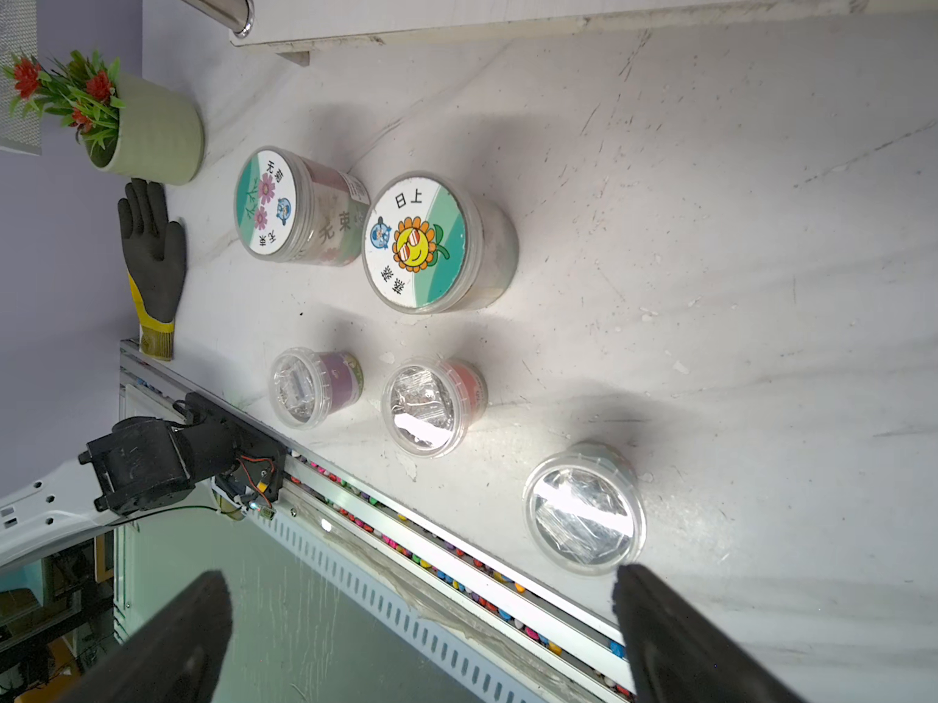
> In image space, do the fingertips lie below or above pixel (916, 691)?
The fingertips appear above pixel (916, 691) in the frame.
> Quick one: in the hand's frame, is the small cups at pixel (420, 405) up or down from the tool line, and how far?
The gripper should go 76 mm down.
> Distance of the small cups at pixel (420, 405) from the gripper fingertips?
About 205 mm straight-line.
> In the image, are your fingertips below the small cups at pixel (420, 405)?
Yes.
